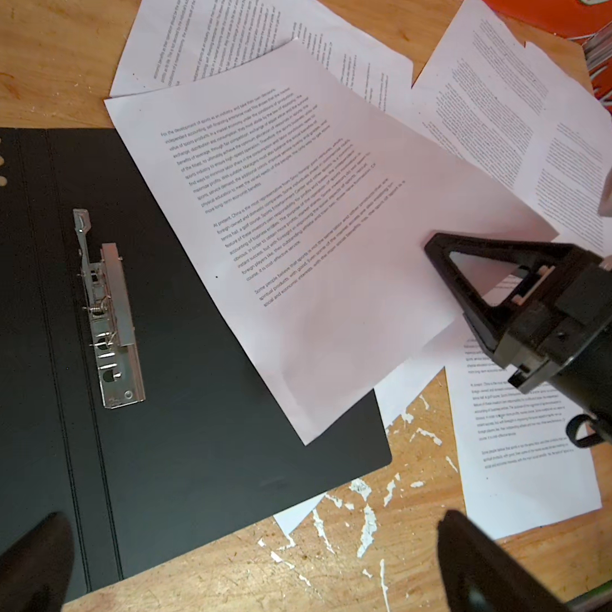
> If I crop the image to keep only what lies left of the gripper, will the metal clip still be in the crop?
Yes
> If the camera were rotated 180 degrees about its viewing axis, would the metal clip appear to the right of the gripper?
Yes
